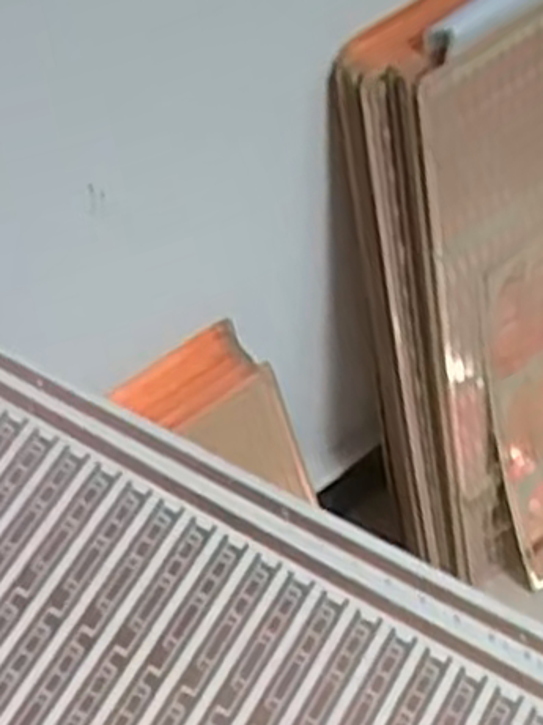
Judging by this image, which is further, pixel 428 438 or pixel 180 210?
pixel 428 438

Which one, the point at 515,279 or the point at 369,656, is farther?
the point at 515,279

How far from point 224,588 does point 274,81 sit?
432 mm

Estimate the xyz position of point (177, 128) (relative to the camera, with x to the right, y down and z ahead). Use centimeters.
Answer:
(-5.6, -13.9, 69.1)

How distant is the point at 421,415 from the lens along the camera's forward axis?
97.7 centimetres

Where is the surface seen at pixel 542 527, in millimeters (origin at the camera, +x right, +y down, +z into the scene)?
(294, 179, 1213)

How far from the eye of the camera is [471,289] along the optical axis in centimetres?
88.8

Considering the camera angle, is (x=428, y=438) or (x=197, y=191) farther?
(x=428, y=438)

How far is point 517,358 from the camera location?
978 millimetres

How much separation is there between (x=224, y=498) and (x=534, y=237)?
0.579 metres

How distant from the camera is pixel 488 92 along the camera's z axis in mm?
772

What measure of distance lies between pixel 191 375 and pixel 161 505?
1.456 ft

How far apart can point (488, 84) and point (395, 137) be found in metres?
0.071

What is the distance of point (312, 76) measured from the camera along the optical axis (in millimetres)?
738

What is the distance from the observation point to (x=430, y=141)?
2.486 feet

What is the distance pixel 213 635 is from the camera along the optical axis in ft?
1.164

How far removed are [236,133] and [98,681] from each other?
461 mm

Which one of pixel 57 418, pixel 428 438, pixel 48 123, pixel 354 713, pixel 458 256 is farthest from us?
pixel 428 438

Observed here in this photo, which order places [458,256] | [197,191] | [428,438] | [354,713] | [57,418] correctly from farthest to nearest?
1. [428,438]
2. [458,256]
3. [197,191]
4. [57,418]
5. [354,713]

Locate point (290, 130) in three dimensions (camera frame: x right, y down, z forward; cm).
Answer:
(1.3, -15.5, 77.0)

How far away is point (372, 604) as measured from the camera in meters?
0.361

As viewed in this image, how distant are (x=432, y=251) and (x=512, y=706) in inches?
21.10

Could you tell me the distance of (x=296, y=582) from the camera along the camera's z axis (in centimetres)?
36.4
